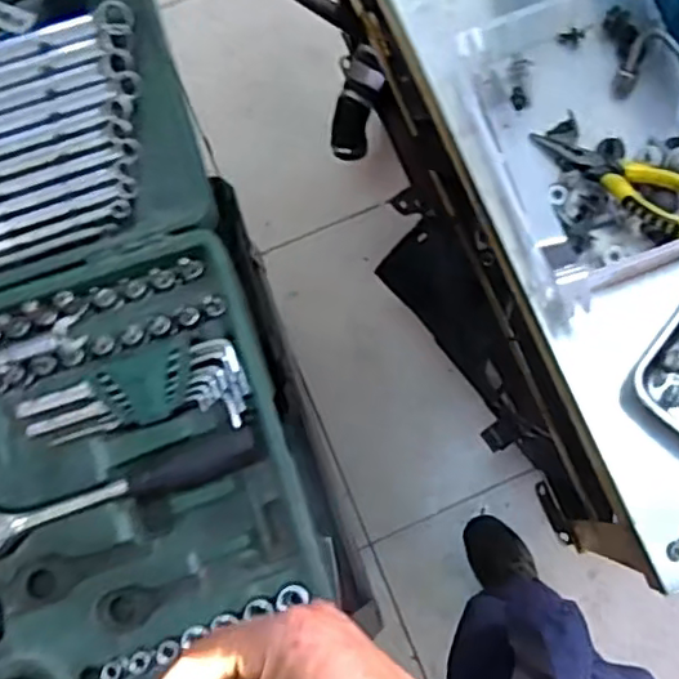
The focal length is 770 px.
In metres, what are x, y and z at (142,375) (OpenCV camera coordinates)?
(-0.140, 0.028, 0.622)

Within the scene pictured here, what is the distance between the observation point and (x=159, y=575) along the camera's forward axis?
59.9 centimetres

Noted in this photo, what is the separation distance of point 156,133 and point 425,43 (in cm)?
23.1

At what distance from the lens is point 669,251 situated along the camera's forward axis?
53.8 centimetres

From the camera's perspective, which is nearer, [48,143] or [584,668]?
[584,668]

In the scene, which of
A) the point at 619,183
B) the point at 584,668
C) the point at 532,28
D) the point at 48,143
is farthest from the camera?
the point at 48,143

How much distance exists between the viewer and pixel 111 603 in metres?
0.60

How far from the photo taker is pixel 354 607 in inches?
47.92

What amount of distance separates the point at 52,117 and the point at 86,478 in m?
0.30

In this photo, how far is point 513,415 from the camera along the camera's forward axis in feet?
3.68

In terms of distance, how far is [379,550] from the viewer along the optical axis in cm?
137.5

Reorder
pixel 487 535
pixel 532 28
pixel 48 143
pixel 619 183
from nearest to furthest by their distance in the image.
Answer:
pixel 619 183
pixel 532 28
pixel 48 143
pixel 487 535

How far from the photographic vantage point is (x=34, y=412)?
2.135 feet

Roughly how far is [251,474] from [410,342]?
821 millimetres

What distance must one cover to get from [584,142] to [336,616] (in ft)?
1.36

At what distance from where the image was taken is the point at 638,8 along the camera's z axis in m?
0.58

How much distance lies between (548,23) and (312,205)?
896 mm

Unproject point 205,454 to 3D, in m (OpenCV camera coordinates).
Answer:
(-0.095, 0.088, 0.622)

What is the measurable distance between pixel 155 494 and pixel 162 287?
0.534ft

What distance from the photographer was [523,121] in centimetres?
60.6

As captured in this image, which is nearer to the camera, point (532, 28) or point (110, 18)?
point (532, 28)

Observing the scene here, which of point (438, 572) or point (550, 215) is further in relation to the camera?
point (438, 572)

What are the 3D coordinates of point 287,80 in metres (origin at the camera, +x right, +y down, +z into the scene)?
(-0.082, -0.495, 1.534)
